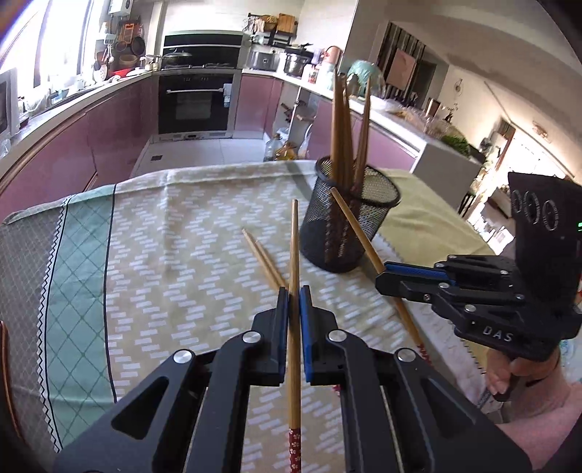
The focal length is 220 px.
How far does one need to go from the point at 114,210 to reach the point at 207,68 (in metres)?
2.139

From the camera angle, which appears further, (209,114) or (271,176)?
(209,114)

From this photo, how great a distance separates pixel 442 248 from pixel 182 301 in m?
0.382

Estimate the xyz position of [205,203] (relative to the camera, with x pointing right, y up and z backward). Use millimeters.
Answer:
(-111, 42, -271)

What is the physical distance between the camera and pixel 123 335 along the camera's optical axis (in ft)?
0.435

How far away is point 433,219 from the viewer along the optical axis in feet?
1.238

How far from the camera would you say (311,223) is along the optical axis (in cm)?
22.7

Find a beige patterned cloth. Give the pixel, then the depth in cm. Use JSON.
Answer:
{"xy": [189, 254], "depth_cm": 21.1}

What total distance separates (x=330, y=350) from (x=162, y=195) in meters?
0.270

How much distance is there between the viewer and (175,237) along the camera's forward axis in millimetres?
220

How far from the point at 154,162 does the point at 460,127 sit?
5.470 m

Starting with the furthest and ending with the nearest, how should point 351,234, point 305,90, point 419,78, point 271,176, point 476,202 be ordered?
point 476,202
point 419,78
point 305,90
point 271,176
point 351,234

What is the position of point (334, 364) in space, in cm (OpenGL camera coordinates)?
(1.5, -4.5, -6.7)

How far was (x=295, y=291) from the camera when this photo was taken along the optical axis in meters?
0.122

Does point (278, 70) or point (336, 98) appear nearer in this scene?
point (336, 98)

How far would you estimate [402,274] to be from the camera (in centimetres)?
13.8

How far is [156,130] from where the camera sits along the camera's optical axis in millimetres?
1788

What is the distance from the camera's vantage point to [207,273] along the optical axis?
0.201m
